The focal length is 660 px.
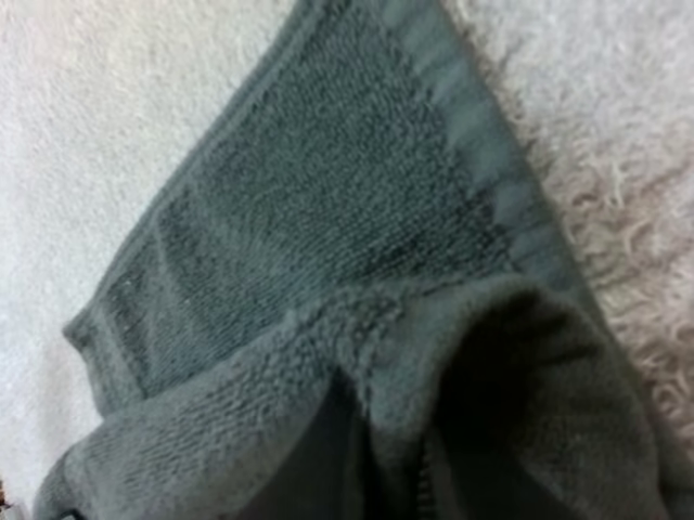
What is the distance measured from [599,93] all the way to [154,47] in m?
0.154

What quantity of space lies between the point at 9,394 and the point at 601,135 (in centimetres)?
48.2

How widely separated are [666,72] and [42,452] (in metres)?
0.461

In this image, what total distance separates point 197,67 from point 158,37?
0.076 feet

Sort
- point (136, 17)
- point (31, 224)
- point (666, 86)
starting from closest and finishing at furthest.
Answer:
1. point (666, 86)
2. point (136, 17)
3. point (31, 224)

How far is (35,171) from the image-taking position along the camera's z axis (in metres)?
0.332

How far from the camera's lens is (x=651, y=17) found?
0.344 feet

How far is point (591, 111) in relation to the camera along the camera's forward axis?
115 mm

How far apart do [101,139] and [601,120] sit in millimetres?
209

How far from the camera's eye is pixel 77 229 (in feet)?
1.026

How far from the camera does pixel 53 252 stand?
1.136ft

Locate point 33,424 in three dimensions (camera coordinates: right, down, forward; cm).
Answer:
(-21.9, 10.5, 45.4)

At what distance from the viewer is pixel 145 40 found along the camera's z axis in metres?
0.220

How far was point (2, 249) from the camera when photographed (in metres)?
0.408

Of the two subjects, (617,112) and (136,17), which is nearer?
(617,112)

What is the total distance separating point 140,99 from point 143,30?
0.024 metres

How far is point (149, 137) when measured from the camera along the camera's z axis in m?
0.235

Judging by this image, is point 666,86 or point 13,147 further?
point 13,147

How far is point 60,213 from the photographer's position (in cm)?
32.0

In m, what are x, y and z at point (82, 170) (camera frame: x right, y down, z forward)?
(-0.117, -0.043, 0.287)

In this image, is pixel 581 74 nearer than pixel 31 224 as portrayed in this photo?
Yes

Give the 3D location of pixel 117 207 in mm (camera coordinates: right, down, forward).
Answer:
(-98, -26, 274)

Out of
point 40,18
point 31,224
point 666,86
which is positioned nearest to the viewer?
point 666,86
